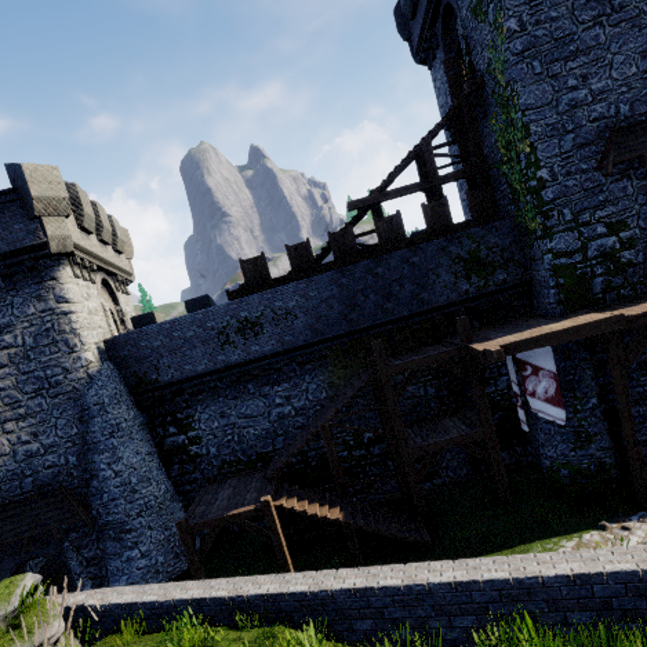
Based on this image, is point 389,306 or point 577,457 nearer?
point 577,457

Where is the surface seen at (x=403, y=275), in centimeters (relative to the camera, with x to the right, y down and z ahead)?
(321, -184, 1857)

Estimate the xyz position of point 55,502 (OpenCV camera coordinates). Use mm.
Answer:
(-10494, 7055, 16021)

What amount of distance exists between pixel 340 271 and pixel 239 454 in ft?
30.1

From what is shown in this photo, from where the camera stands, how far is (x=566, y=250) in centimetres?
1647

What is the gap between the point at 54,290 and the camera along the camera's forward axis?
16.7m

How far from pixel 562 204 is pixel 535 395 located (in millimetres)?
6901

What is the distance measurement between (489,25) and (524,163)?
4948 millimetres

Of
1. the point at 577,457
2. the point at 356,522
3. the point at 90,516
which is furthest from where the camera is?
the point at 90,516

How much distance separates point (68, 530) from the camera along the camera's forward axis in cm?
1649

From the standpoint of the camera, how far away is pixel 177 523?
1367cm

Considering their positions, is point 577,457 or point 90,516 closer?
point 577,457

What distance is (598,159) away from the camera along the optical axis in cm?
1628

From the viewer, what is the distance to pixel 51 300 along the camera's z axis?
1669cm

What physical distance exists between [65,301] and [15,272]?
6.74 ft

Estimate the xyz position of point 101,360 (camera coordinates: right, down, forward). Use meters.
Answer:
(-9.12, 1.59, 17.50)

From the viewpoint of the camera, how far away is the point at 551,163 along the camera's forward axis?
1639 centimetres

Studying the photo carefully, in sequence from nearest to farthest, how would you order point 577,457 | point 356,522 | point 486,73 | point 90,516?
1. point 356,522
2. point 577,457
3. point 90,516
4. point 486,73

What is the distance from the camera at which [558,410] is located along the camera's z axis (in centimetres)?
1421

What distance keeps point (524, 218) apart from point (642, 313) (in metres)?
5.70

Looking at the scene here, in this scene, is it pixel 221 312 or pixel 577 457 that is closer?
pixel 577 457

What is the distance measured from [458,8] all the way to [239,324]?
15.4 meters

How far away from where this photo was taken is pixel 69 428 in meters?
16.6
